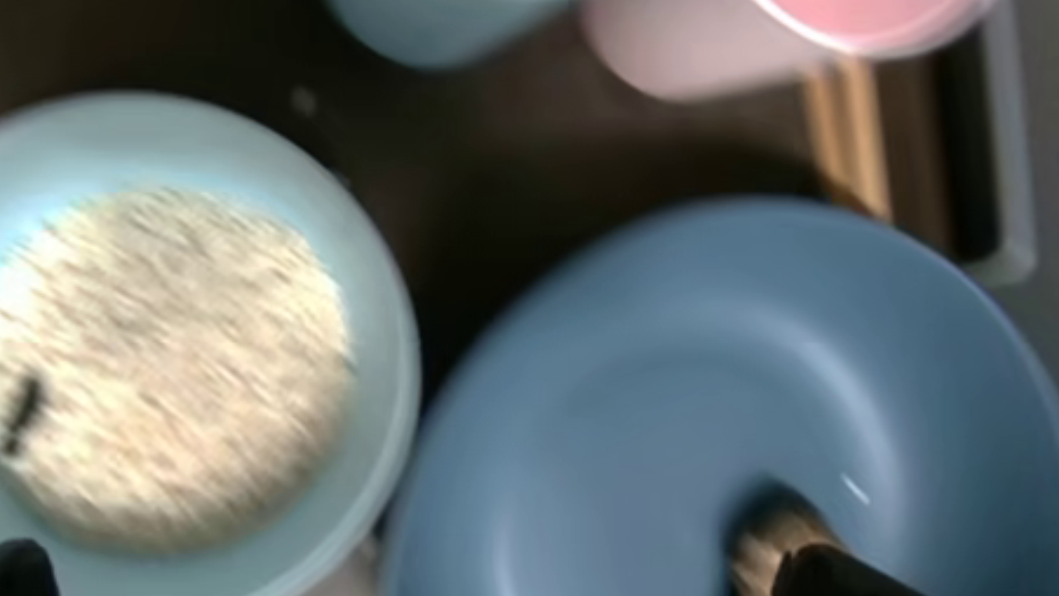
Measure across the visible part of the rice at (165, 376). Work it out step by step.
Physical size ≈ 9.0 cm
Edges: (111, 198), (215, 541)
Apparent size = sqrt((215 - 111)^2 + (541 - 198)^2) = 358 px
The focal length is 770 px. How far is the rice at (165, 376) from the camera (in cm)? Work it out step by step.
Depth = focal length * physical size / apparent size = 770 * 9.0 / 358 = 19.4 cm
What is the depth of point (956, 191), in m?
0.24
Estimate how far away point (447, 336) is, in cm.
22.4
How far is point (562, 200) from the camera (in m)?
0.23
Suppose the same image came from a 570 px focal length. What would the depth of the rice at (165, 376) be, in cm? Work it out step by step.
Depth = focal length * physical size / apparent size = 570 * 9.0 / 358 = 14.3 cm
